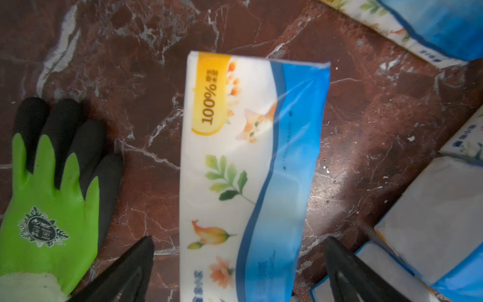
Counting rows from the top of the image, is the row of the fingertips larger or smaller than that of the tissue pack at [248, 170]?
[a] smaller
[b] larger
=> [b] larger
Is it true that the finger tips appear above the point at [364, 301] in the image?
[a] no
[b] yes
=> [b] yes
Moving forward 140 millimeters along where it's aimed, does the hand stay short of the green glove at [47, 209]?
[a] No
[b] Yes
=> [a] No
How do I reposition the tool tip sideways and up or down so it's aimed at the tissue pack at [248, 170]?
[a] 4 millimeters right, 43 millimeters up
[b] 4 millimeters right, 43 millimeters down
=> [a] 4 millimeters right, 43 millimeters up
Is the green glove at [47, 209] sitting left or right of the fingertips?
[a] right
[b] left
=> [b] left
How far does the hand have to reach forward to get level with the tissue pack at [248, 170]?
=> 6 millimeters
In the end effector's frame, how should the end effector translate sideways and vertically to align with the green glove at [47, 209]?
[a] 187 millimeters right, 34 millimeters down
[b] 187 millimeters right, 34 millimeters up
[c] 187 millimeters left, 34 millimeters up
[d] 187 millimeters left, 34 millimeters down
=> [d] 187 millimeters left, 34 millimeters down
